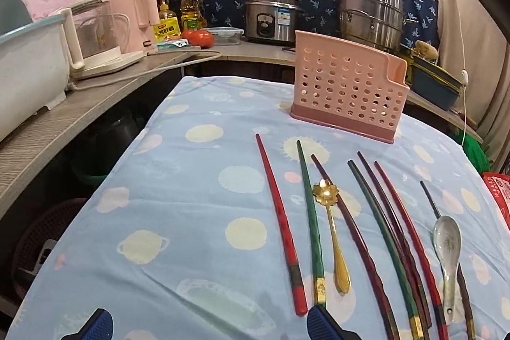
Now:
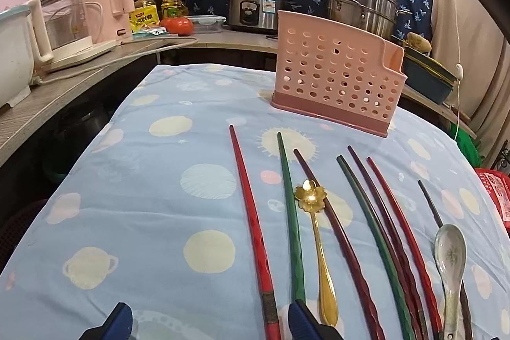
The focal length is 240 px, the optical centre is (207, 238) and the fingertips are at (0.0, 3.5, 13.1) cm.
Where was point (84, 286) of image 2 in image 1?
[138, 262]
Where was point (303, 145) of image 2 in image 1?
[319, 151]
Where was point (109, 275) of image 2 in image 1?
[161, 252]
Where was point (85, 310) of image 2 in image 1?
[140, 280]
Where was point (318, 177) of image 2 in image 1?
[331, 178]
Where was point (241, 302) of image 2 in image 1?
[273, 272]
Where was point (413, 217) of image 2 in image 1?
[414, 211]
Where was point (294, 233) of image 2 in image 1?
[313, 221]
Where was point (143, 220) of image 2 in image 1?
[189, 209]
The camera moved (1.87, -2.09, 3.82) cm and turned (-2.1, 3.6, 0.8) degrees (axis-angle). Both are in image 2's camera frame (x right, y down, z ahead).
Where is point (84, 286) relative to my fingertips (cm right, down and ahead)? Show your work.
Match in image 1: (138, 262)
Lens distortion: too large to triangulate
Depth by eye ~ 15.2 cm
Right of the camera ~ -8.8 cm
Down from the camera ~ 3.4 cm
Offset = (right, down, depth) - fingertips = (-8.8, 3.4, 15.2) - (0.0, 3.5, 13.1) = (-8.8, -0.1, 2.1) cm
Between the fingers? no
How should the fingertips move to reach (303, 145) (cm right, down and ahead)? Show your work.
Match in image 1: (319, 151)
Lens distortion: too large to triangulate
Depth by eye ~ 23.6 cm
Right of the camera ~ 10.6 cm
Down from the camera ~ -10.2 cm
Offset = (right, down, depth) - fingertips = (10.6, -10.2, 23.6) - (0.0, 3.5, 13.1) = (10.6, -13.7, 10.5) cm
Between the fingers? no
